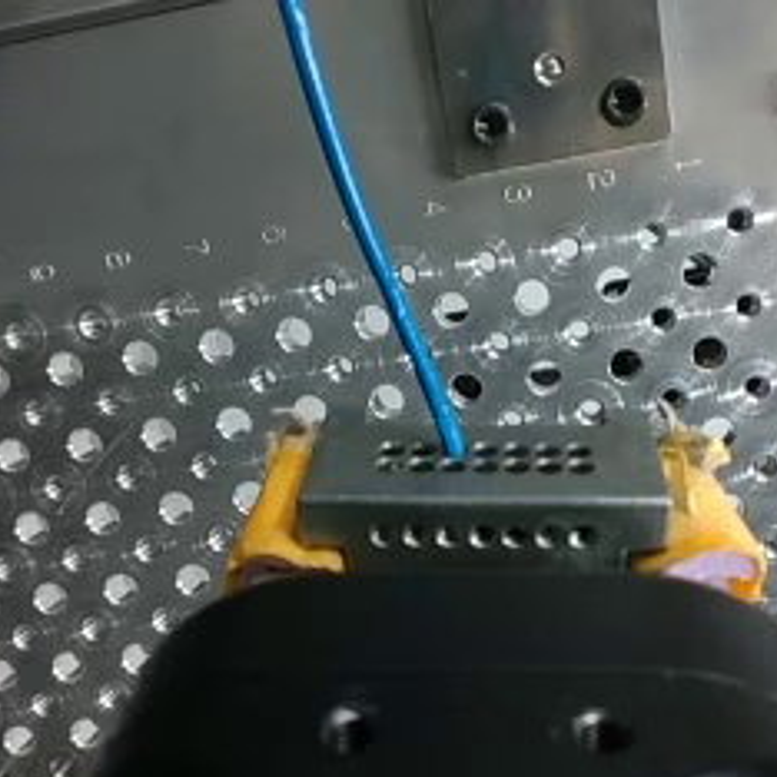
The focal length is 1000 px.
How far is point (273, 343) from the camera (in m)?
0.253
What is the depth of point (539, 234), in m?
0.247
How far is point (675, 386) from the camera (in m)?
0.257
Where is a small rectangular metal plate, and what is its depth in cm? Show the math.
Location: (529, 54)
Endpoints: (443, 89), (663, 57)
Span in the image = √((663 - 443)² + (89 - 57)²) = 222 px
Actual span ≈ 5.2 cm
Depth = focal length · actual span / span in the image = 1000 · 5.2 / 222 = 23.4 cm
